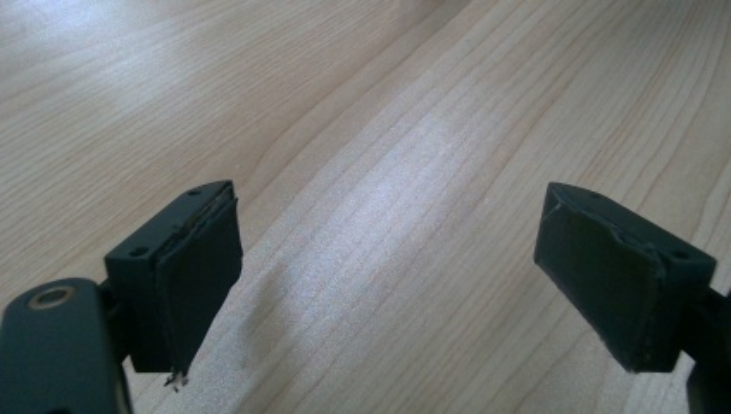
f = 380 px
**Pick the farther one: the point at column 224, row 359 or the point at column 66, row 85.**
The point at column 66, row 85, I'd say.

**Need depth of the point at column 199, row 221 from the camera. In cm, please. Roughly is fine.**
The depth is 8 centimetres.

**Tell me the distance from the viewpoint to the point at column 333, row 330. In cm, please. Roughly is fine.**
The point at column 333, row 330 sits about 12 centimetres away.

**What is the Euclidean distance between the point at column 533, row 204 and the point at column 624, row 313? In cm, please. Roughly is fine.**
Roughly 7 centimetres in a straight line.

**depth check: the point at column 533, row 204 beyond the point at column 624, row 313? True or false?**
True

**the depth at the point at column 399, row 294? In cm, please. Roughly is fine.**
The camera is 12 centimetres from the point at column 399, row 294.

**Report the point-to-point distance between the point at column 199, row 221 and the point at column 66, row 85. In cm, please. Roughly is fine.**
About 13 centimetres.

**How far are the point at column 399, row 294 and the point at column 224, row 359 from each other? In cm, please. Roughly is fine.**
Around 6 centimetres.

